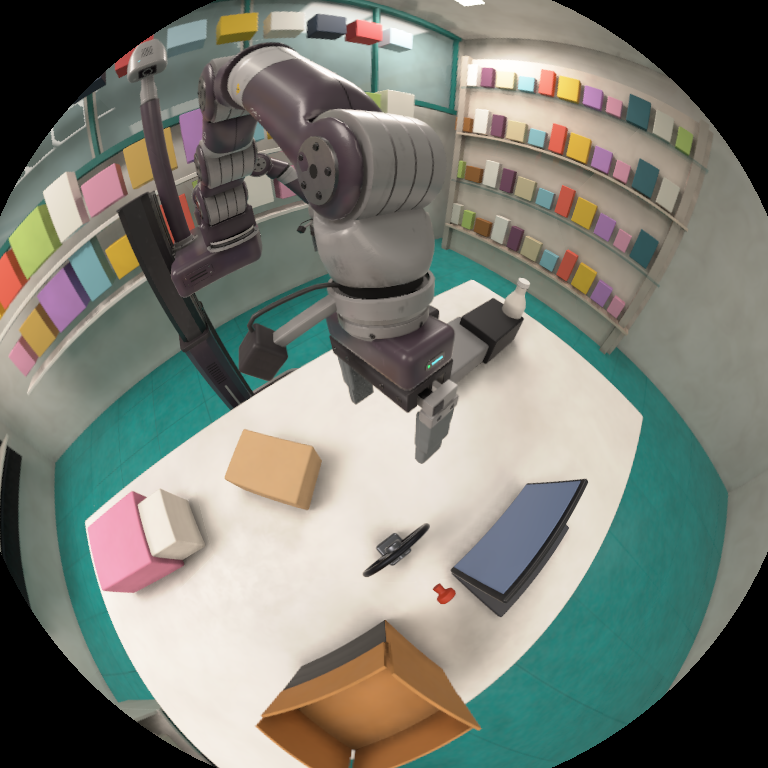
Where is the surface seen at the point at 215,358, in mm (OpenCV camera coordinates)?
(-540, -82, 683)

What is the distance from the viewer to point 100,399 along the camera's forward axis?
51.46 inches

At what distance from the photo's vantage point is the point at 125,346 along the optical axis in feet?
4.40

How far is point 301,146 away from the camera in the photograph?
79 millimetres

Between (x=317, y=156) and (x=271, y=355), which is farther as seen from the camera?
(x=271, y=355)

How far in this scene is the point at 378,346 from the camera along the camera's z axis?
0.15m

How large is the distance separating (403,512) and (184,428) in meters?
1.71

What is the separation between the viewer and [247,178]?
0.99 metres

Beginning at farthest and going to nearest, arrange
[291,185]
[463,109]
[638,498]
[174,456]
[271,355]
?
1. [463,109]
2. [638,498]
3. [291,185]
4. [174,456]
5. [271,355]

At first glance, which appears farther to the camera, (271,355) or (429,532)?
(429,532)

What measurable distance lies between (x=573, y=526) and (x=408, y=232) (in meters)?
0.69

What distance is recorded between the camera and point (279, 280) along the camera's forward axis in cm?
215.0

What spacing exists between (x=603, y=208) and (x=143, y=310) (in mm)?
3986

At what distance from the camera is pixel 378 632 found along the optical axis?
0.932 ft

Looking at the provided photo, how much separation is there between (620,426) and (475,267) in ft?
8.53

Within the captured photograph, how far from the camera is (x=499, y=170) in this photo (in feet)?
5.65

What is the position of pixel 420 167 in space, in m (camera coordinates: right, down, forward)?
(0.017, -0.101, 0.087)

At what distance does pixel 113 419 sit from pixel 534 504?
2948mm

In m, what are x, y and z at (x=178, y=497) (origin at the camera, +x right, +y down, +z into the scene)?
(-0.482, 0.266, 0.411)

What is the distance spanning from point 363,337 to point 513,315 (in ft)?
2.30

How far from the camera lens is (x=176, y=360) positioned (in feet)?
5.74

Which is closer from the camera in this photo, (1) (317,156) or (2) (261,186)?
(1) (317,156)

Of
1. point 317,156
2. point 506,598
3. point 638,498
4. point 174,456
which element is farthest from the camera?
point 638,498
